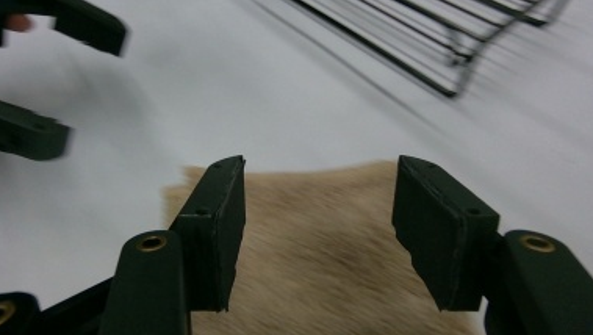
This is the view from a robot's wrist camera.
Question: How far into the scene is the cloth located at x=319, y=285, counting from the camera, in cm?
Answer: I'd say 15.0 cm.

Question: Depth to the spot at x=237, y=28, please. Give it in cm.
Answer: Approximately 27.5 cm.

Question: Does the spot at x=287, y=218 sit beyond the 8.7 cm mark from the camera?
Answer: Yes.

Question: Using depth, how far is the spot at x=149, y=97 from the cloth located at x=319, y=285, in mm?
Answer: I get 174 mm.

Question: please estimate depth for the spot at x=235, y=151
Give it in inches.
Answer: About 8.0 in.

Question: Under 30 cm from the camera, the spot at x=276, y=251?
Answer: Yes.

